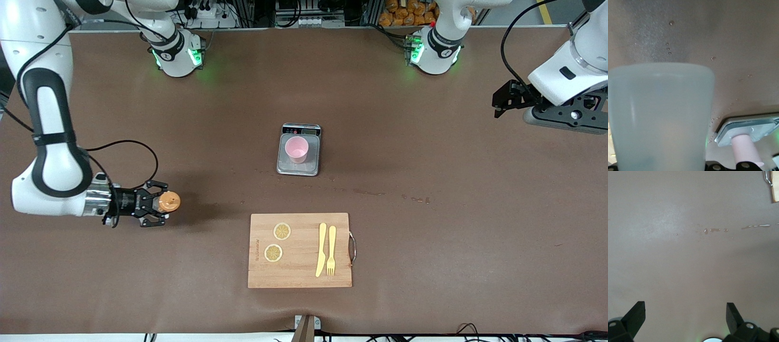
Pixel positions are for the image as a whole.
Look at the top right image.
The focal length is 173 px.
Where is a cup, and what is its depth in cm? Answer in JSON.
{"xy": [746, 149], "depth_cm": 47.3}
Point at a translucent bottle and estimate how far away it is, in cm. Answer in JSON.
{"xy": [659, 128], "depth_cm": 8.5}
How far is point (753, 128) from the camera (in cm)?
48.3
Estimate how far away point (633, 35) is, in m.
0.23
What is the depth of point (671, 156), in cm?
8.6
